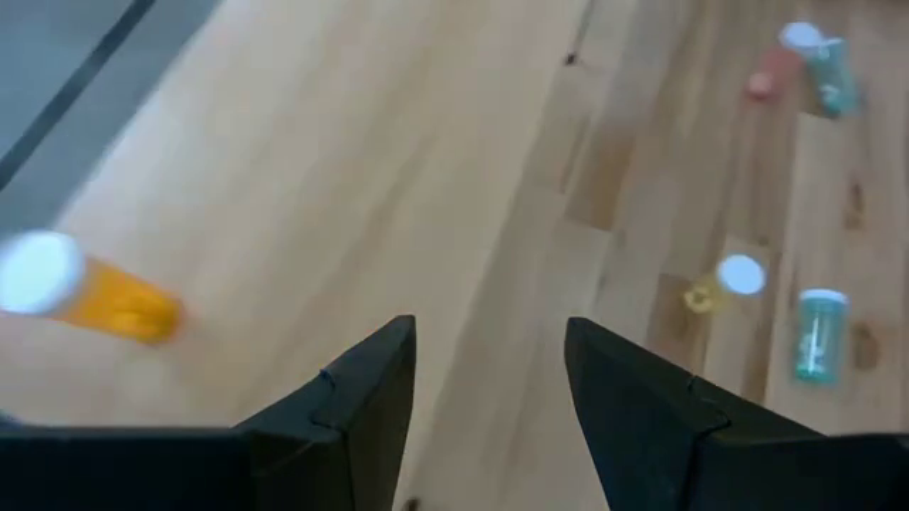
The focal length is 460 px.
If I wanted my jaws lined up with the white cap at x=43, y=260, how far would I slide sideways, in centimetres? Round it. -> Left: 14 cm.
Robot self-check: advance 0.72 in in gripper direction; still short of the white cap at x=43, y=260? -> Yep.
